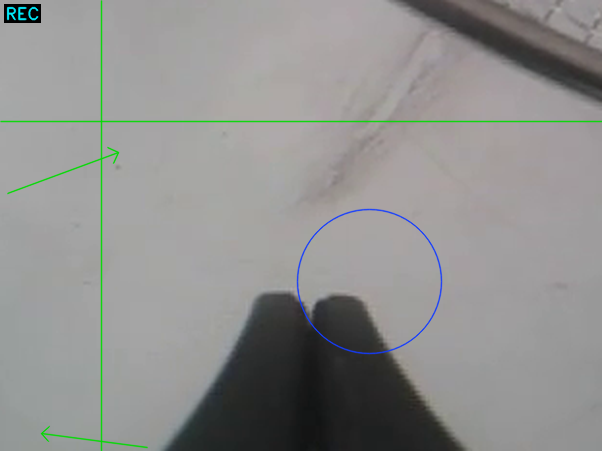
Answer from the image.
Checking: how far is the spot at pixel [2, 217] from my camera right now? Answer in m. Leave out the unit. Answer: 0.228
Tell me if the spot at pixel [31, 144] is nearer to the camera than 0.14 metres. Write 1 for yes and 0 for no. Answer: 0
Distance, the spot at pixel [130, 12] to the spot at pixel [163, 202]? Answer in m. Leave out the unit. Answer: 0.043
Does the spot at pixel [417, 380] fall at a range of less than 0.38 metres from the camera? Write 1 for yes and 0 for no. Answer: 1
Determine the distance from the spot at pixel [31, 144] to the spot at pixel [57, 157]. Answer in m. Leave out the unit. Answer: 0.007
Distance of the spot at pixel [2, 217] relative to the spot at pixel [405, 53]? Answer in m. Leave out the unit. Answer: 0.104
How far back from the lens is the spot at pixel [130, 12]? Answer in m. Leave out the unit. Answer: 0.207
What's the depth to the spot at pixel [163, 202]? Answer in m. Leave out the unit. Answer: 0.217
